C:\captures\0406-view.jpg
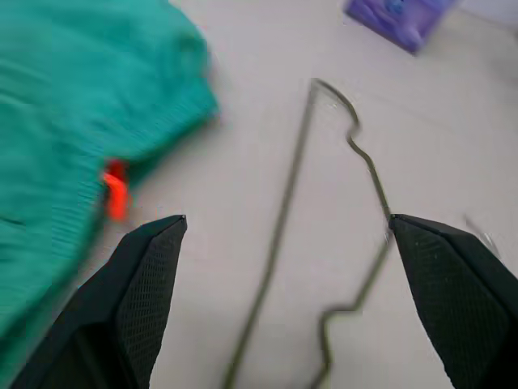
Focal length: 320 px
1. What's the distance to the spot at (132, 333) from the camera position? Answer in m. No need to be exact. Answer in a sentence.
I'd say 0.06 m.
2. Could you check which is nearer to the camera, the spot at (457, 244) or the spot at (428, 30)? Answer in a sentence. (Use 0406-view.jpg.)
The nearer one is the spot at (457, 244).
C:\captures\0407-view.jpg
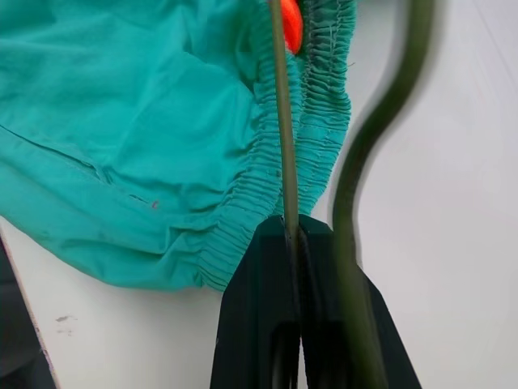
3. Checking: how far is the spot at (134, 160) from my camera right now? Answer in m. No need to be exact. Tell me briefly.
Roughly 0.14 m.
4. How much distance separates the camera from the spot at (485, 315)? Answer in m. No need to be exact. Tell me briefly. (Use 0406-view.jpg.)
About 0.06 m.
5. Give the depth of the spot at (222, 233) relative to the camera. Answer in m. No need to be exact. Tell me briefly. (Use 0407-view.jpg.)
Estimated at 0.13 m.
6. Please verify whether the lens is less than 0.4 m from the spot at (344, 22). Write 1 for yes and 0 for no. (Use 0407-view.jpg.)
1
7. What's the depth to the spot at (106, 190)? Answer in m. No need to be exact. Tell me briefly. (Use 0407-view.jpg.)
0.13 m, roughly.
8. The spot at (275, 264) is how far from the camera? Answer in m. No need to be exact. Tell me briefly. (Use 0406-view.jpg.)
Close to 0.19 m.
